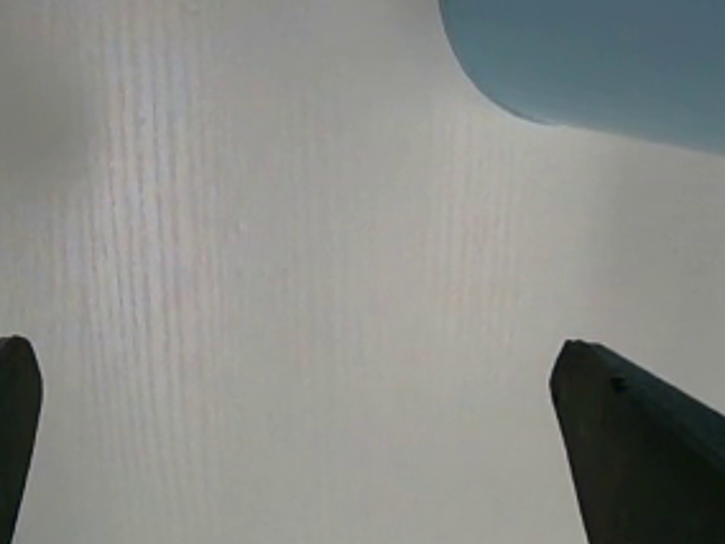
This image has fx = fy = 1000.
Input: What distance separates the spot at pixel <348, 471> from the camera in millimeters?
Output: 360 millimeters
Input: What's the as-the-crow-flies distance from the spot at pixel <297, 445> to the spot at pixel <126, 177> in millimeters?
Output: 113 millimeters
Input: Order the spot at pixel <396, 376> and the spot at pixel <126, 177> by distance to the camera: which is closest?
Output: the spot at pixel <126, 177>
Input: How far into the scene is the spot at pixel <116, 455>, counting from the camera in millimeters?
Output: 321 millimeters
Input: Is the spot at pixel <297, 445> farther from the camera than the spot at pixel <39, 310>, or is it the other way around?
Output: the spot at pixel <297, 445>
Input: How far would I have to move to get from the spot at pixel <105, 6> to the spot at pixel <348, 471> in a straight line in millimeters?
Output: 181 millimeters
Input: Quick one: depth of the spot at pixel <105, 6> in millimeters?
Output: 285 millimeters
